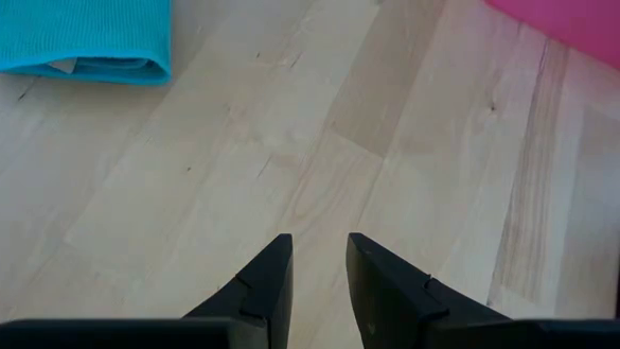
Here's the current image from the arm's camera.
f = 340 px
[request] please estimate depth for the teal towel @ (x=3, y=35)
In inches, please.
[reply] 7.4 in
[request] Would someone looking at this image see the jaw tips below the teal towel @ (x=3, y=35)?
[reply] Yes
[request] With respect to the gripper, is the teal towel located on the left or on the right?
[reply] Left
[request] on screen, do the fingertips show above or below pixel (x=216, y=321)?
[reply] Above
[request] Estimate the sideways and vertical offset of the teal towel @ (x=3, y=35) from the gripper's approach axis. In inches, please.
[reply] Left by 6.5 in, then up by 2.9 in
